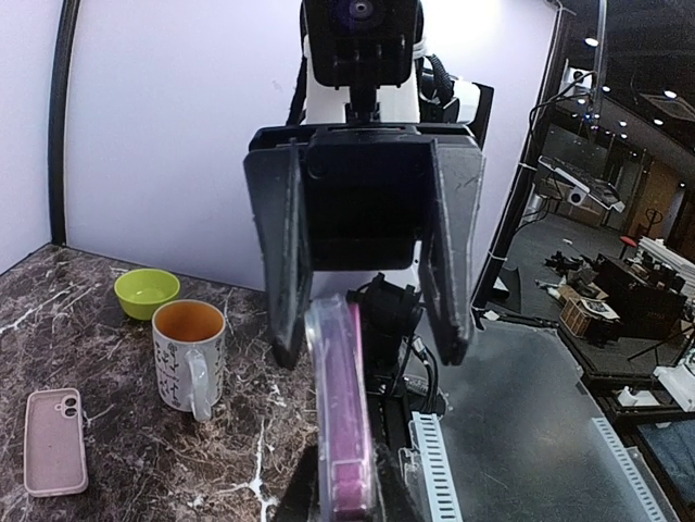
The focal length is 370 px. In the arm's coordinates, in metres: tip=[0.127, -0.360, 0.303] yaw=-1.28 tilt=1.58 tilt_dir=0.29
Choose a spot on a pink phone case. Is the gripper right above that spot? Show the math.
Pink phone case: at (54, 440)
Where the gripper would land: (347, 460)
Error right in the picture ≈ -0.275 m
Error up in the picture ≈ 0.135 m
Picture right, in the arm's axes = (cos(yaw), sin(yaw)) = (cos(-1.28), sin(-1.28)) = (0.287, -0.958)
Picture up, in the arm's axes = (-sin(yaw), cos(yaw)) = (0.958, 0.287)
Move = error right · picture right + error up · picture up = -0.275 · (0.287, -0.958) + 0.135 · (0.958, 0.287) = (0.050, 0.302) m
Goal = tip + move = (0.127, -0.360) + (0.050, 0.302) = (0.177, -0.058) m
Distance to move = √(0.050² + 0.302²) = 0.306 m
Lined up (within 0.02 m)? 0.306 ≥ 0.02, so no
